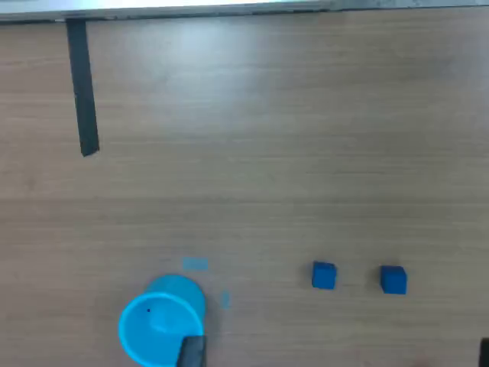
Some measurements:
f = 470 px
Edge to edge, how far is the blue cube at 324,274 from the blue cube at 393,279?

Roughly 56 mm

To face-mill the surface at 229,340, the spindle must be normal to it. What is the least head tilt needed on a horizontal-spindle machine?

Roughly 90 degrees

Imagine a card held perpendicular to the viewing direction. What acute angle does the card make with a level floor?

Roughly 13 degrees

